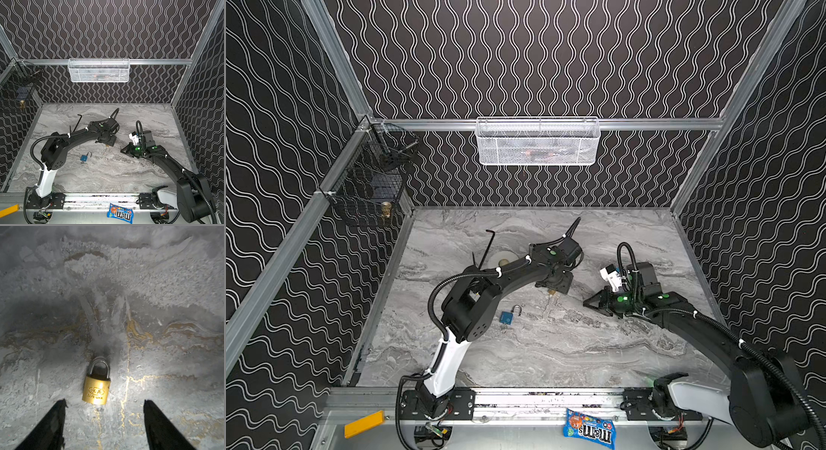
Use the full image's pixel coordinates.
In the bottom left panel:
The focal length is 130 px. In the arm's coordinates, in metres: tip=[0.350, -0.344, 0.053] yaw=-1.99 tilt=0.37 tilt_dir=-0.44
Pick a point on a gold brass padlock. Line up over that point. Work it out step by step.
Gold brass padlock: at (96, 387)
Spot straight below the gripper: (104, 389)
Offset right in the image ≈ -0.007 m
Offset up in the image ≈ 0.001 m
Image right, in the arm's axes = (cos(yaw), sin(yaw)) = (cos(-1.99), sin(-1.99)) = (-0.407, -0.913)
Image up, in the arm's axes = (-sin(yaw), cos(yaw)) = (0.913, -0.407)
Move = offset right * image right + offset up * image up = -0.007 * (-0.407, -0.913) + 0.001 * (0.913, -0.407) = (0.004, 0.006) m
Goal = tip + move = (0.350, -0.344) + (0.004, 0.006) = (0.354, -0.338) m
Length of the move = sqrt(0.004^2 + 0.006^2) = 0.007 m
Lined up to begin with (within 0.02 m)? 0.007 < 0.02, so yes
